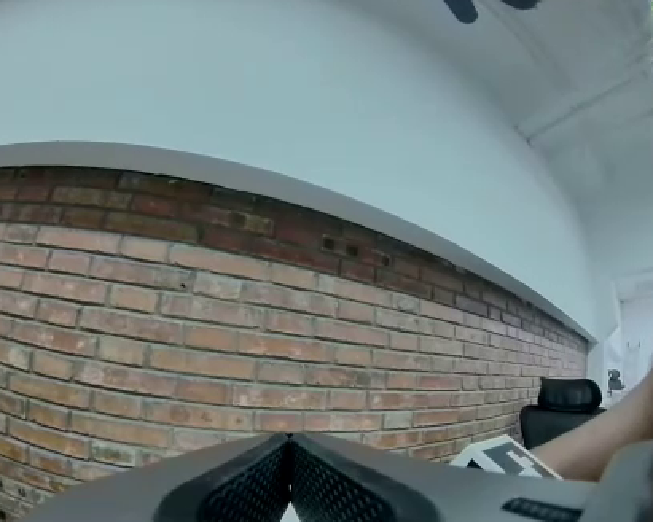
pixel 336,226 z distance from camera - 26.9 in
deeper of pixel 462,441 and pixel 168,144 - pixel 462,441
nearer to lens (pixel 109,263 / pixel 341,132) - pixel 109,263
